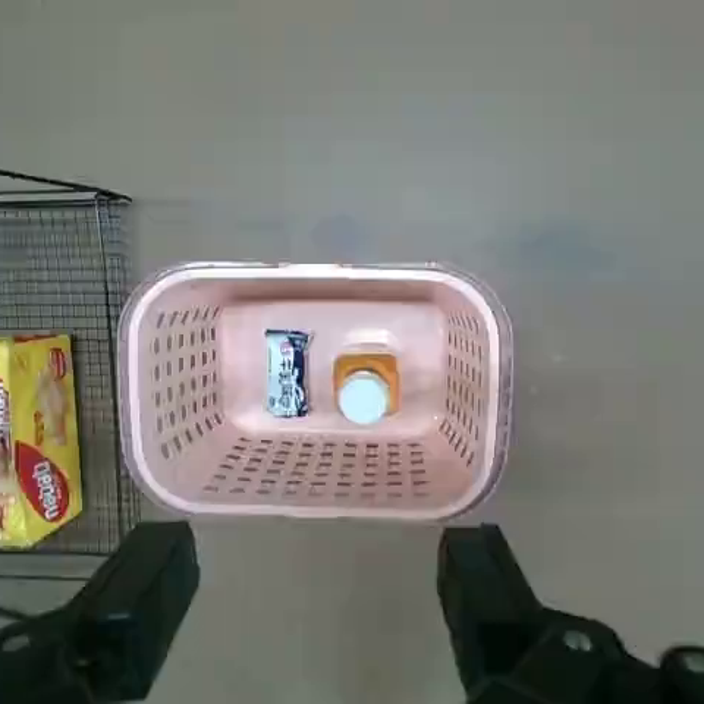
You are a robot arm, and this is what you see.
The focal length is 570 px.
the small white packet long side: 8.9cm
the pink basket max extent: 30.0cm
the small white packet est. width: 3.9cm
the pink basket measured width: 19.9cm
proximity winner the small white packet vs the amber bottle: The amber bottle
